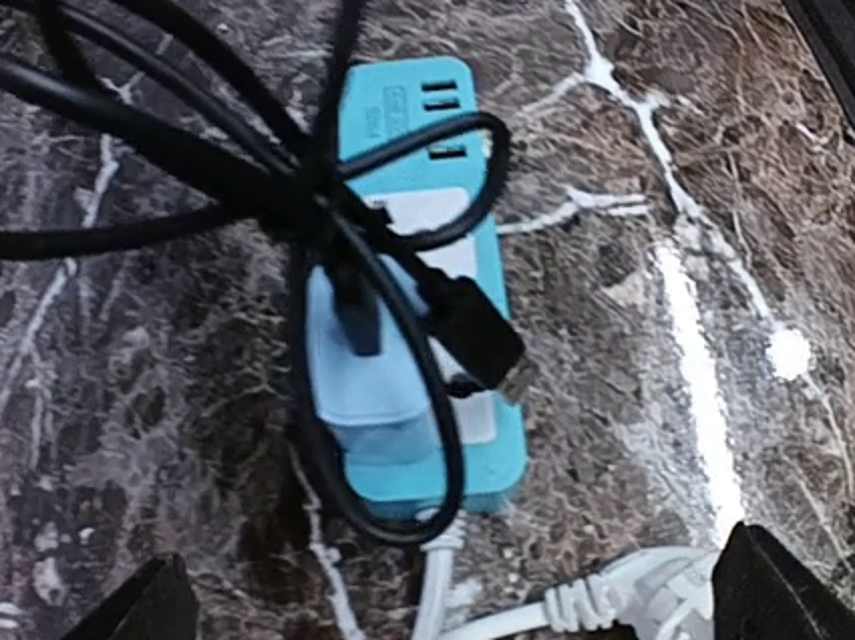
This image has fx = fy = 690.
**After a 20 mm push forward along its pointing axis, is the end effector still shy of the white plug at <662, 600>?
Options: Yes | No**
Yes

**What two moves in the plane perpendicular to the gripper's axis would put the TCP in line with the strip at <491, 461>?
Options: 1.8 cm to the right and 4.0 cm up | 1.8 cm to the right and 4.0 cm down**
1.8 cm to the right and 4.0 cm down

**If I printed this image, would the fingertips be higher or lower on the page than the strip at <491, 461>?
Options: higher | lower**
lower

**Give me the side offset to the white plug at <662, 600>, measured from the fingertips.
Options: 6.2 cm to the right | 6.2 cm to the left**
6.2 cm to the right

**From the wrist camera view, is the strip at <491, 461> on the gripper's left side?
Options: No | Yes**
No

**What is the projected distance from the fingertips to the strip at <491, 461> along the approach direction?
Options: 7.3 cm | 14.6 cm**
7.3 cm

